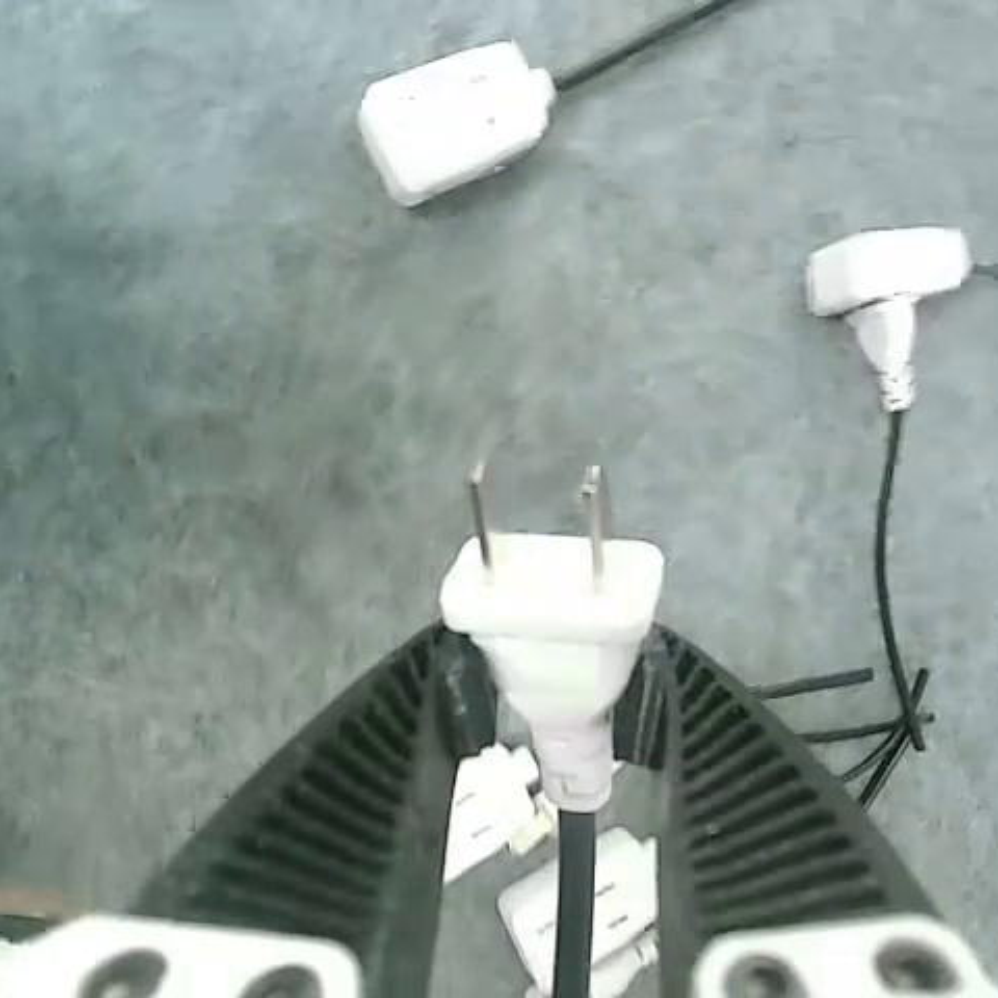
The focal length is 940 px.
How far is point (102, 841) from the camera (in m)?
0.266
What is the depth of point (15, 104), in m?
0.251
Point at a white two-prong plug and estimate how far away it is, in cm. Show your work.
Location: (552, 595)
Edge pixels: (443, 605), (637, 653)
Size in pixels = √((637 − 443)² + (653 − 605)²) = 200 px
Actual size ≈ 2.4 cm
Distance = focal length × actual size / size in pixels = 940 × 2.4 / 200 = 11.3 cm
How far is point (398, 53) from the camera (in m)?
0.285
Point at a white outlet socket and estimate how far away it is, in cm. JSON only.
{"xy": [448, 119], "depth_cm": 27.2}
